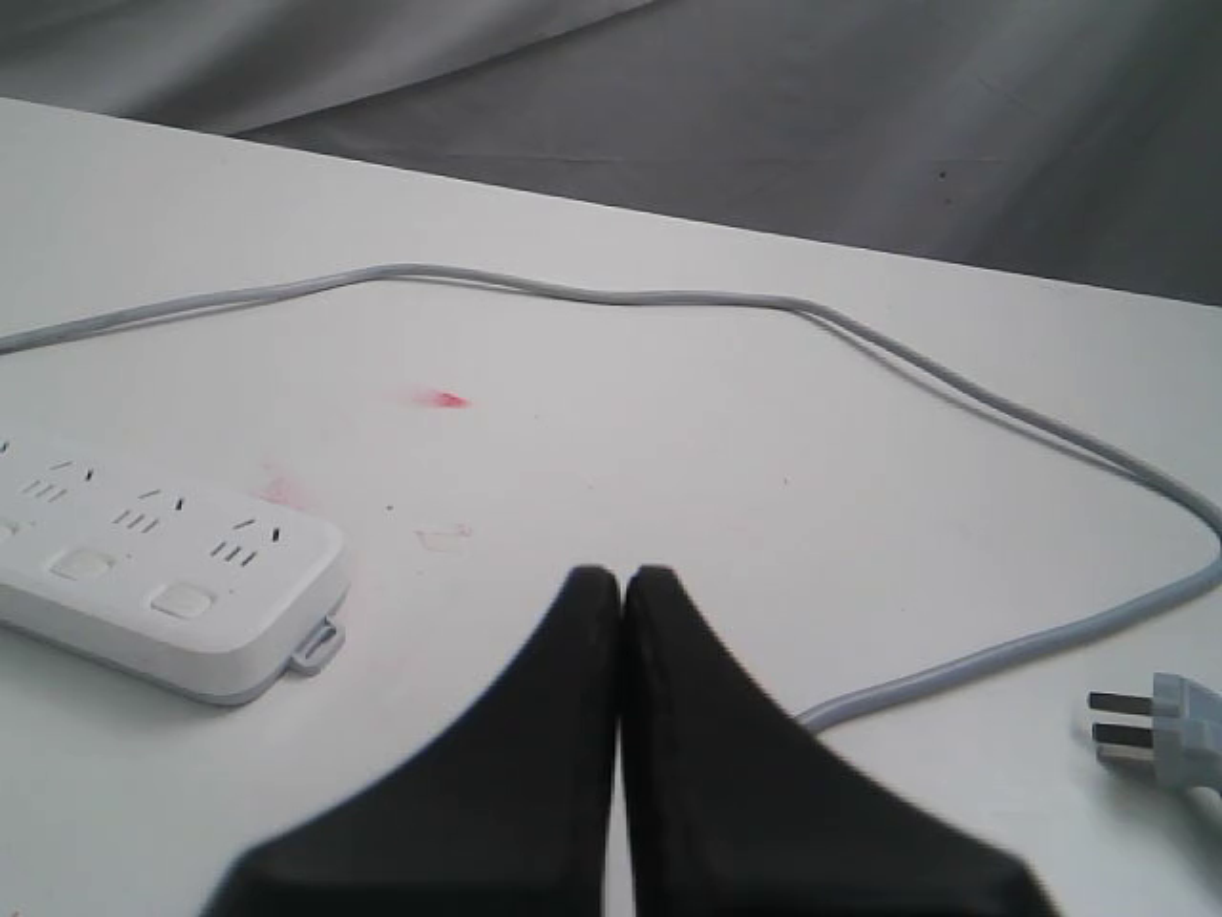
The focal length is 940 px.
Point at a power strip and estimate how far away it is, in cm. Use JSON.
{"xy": [197, 587], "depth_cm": 32.0}
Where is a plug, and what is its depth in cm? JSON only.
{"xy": [1177, 746], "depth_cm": 28.5}
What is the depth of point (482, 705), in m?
0.083
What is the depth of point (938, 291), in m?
0.638
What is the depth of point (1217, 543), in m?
0.424
